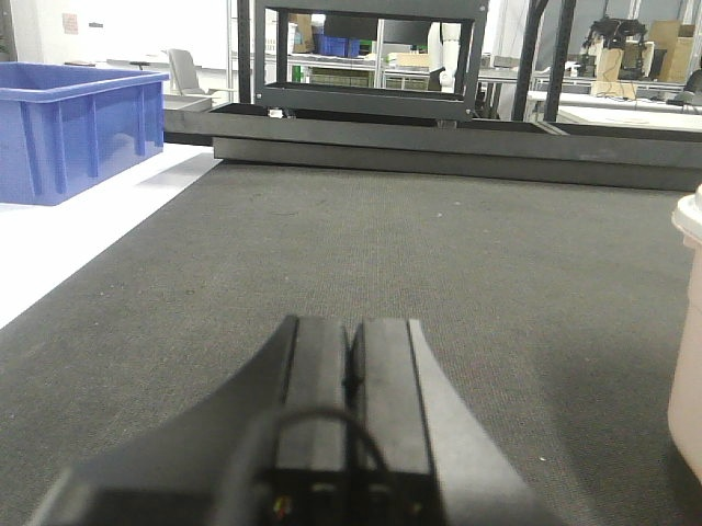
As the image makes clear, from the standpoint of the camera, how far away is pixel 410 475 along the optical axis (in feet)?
0.23

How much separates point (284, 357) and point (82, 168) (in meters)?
0.80

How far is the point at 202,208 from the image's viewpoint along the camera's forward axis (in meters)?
0.73

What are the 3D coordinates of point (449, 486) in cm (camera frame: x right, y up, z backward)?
(1.4, -3.1, -6.7)

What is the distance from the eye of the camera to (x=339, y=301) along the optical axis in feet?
1.59

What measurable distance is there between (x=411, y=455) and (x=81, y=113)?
83.0cm

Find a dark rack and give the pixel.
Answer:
(361, 66)

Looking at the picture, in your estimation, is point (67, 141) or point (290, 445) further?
point (67, 141)

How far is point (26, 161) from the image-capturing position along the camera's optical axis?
2.370 feet

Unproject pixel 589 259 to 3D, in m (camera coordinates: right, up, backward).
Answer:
(0.282, -0.023, -0.610)

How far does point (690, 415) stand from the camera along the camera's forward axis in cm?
28.5

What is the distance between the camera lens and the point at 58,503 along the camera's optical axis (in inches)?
2.22

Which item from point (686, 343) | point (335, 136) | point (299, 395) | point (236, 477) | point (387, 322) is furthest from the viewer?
point (335, 136)

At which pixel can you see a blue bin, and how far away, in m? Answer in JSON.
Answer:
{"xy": [77, 126], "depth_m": 0.776}

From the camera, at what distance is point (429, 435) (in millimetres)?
78

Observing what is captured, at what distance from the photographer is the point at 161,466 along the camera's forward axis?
0.208 feet

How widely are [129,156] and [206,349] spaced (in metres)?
0.60

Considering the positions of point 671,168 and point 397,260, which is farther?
point 671,168
